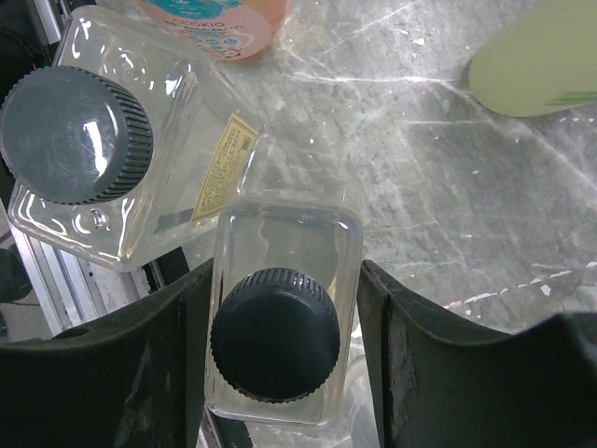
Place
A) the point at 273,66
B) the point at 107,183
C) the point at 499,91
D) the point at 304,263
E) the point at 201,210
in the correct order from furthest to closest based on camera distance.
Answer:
the point at 273,66 → the point at 499,91 → the point at 201,210 → the point at 304,263 → the point at 107,183

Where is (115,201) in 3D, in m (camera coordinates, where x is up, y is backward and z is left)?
(0.006, -0.109, 0.057)

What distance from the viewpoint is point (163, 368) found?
8.6 cm

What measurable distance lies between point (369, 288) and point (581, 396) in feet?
0.277

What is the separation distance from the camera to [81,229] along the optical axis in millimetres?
111

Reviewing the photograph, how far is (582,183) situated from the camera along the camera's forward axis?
0.867ft

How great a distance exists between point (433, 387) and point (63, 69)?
108 millimetres

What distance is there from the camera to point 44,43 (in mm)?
258

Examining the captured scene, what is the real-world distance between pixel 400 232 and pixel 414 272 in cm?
3.2

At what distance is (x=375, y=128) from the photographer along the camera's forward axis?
0.864ft

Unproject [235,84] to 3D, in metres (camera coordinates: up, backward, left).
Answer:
(0.098, -0.262, 0.050)

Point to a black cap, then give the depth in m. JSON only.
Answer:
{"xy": [276, 334], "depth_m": 0.094}

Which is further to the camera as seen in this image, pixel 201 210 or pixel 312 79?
pixel 312 79

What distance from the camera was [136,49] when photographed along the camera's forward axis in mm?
103

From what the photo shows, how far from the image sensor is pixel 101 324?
0.082 metres

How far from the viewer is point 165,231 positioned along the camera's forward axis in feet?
0.433

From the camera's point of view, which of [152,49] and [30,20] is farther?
[30,20]

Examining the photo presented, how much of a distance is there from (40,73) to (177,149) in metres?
0.038
